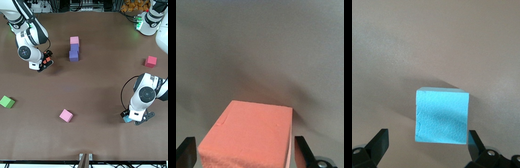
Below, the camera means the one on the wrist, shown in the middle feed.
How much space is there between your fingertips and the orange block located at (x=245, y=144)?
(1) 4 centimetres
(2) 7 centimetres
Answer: (1)
